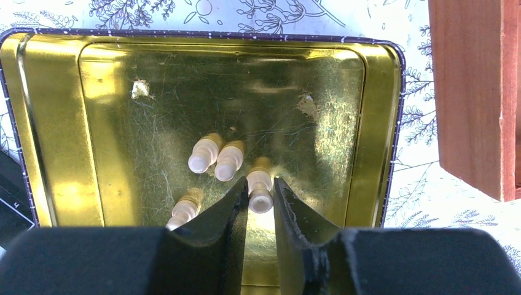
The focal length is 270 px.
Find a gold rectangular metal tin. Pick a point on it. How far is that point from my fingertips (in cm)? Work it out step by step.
Where the fingertips would meet: pixel (261, 183), depth ≈ 14.9 cm
Gold rectangular metal tin: pixel (301, 98), depth ≈ 15.9 cm
Ahead = object depth - fingertip depth = 15.9 - 14.9 = 1.0 cm
Right of the fingertips ≈ 2.4 cm
Down from the fingertips ≈ -5.0 cm
Total distance = sqrt(ahead^2 + right^2 + down^2) = sqrt(1.0^2 + 2.4^2 + (-5.0)^2) = 5.6 cm
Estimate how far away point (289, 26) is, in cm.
15.2
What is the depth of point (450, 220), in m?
0.186
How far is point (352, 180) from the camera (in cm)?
17.4
